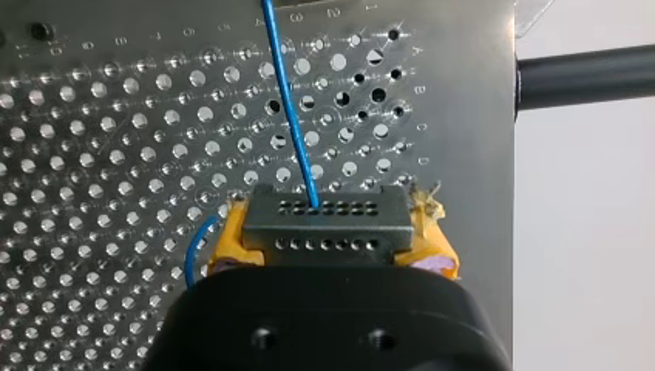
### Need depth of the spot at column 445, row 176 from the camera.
10.7 in

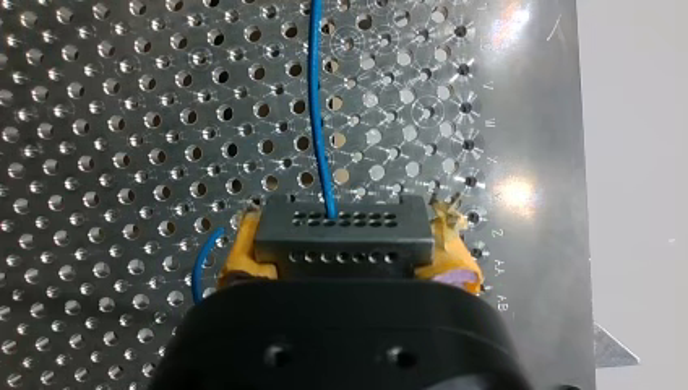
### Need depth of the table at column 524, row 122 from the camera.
10.4 in

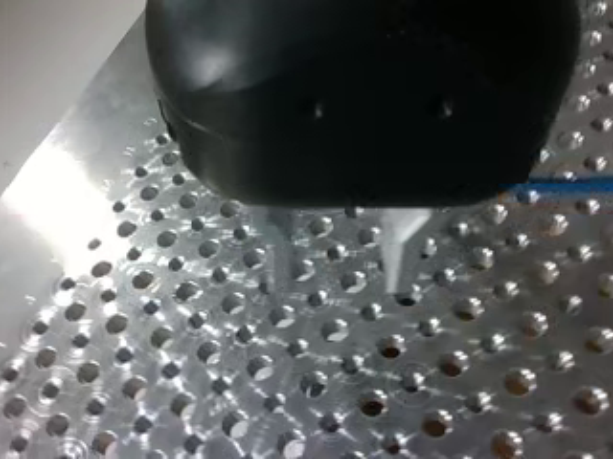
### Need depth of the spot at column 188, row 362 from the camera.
8.0 in

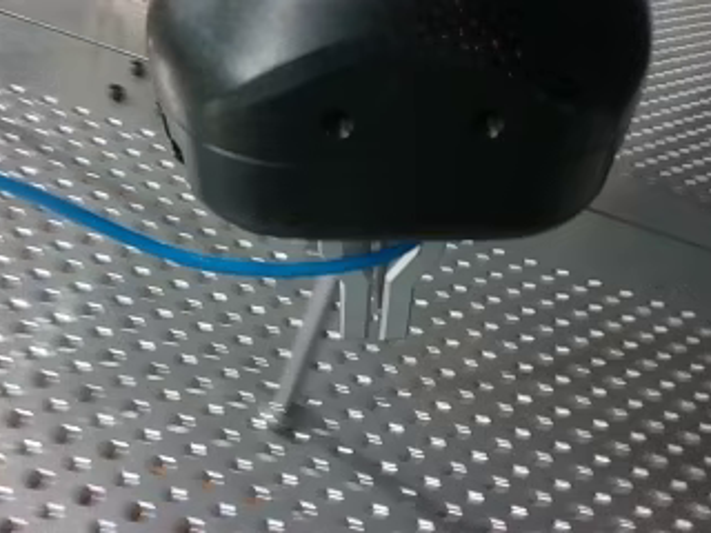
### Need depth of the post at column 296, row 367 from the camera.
10.4 in

